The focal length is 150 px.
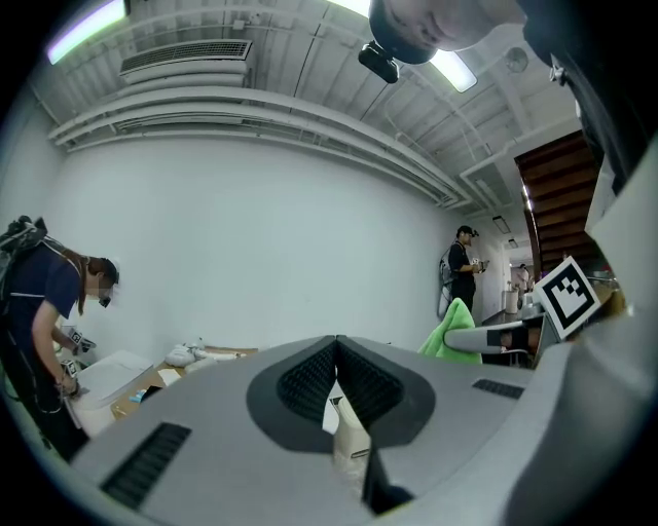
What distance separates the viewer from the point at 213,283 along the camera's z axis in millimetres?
1010

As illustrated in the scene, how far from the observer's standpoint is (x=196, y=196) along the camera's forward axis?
40.28 inches

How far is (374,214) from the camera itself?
1678mm

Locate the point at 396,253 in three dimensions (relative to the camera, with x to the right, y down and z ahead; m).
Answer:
(0.758, -0.101, 1.711)

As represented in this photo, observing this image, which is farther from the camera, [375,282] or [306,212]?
[375,282]

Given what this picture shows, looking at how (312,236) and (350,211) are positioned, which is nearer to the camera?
(312,236)

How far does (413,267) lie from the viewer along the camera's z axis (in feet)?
5.88

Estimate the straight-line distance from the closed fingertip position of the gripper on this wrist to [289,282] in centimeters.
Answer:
117.8

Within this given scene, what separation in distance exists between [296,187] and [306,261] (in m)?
0.72

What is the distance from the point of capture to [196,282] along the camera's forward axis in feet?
3.15

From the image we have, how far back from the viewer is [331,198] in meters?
1.50

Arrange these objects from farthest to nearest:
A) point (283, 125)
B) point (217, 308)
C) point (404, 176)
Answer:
point (404, 176) > point (283, 125) > point (217, 308)

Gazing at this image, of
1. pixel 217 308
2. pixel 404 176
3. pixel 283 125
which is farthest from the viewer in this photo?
pixel 404 176

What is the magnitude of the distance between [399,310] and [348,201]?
132.1cm

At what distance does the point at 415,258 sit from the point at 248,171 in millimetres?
2111

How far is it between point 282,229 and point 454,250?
216.9 centimetres

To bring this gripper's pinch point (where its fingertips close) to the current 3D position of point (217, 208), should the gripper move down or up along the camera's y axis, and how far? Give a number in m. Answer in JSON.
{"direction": "up", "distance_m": 0.505}

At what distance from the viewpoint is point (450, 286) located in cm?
182.6

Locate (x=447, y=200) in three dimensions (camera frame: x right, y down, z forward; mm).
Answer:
(2028, -1065, 2214)

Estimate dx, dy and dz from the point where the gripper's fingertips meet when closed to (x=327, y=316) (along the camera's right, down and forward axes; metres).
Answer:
(-0.038, 0.427, 1.192)

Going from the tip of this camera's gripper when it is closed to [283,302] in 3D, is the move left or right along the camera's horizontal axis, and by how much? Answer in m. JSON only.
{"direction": "left", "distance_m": 0.389}

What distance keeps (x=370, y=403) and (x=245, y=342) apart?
1301 millimetres

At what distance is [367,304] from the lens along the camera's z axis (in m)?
1.46

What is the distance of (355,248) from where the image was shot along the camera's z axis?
4.947 feet

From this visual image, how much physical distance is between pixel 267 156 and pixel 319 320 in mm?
1640

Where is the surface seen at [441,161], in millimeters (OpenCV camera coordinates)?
(1669, -1516, 1799)

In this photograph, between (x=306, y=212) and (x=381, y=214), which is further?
(x=381, y=214)
